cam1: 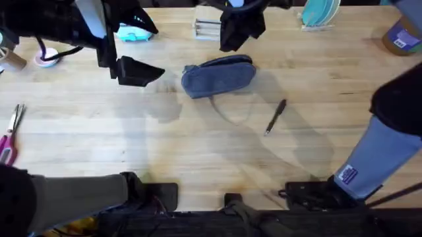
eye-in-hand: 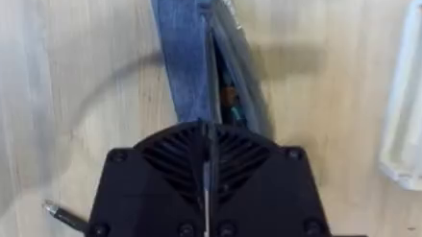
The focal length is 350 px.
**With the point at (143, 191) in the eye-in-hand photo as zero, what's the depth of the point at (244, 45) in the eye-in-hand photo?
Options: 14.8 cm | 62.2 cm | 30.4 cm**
14.8 cm

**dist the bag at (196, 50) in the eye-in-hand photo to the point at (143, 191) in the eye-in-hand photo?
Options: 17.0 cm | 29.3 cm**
17.0 cm

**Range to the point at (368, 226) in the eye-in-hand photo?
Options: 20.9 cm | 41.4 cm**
41.4 cm

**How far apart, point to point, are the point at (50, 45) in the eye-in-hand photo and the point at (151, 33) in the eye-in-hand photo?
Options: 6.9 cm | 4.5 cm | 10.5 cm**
10.5 cm

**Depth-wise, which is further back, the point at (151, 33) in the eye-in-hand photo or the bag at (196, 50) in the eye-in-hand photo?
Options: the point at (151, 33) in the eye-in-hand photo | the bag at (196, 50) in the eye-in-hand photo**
the point at (151, 33) in the eye-in-hand photo

